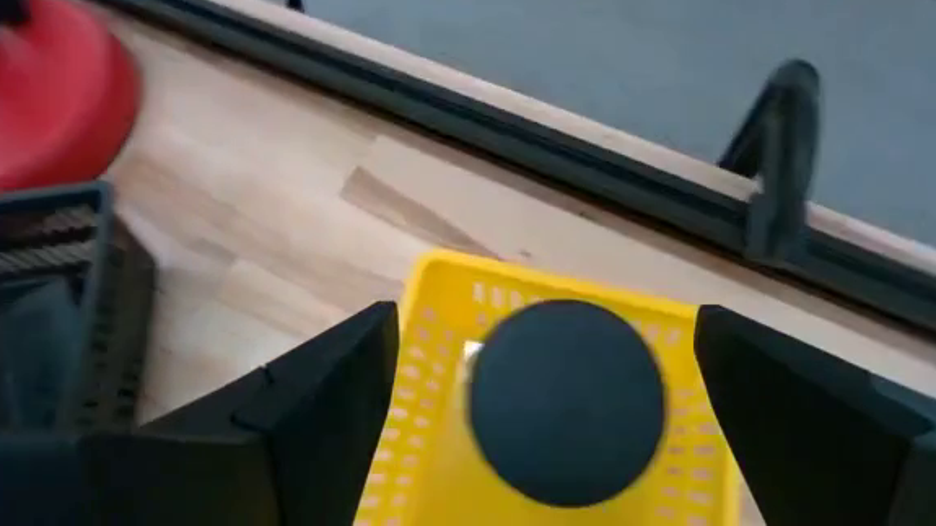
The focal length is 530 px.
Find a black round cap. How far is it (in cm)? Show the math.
Pixel: (565, 385)
Endpoints: (469, 403), (663, 403)
Size in the image = 663 − 469 = 194 px
Real size ≈ 4.3 cm
Depth = focal length × real size ÷ size in the image = 530 × 4.3 ÷ 194 = 11.7 cm
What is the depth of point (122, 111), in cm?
28.0
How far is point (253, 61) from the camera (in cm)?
30.4
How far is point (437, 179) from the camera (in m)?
0.264
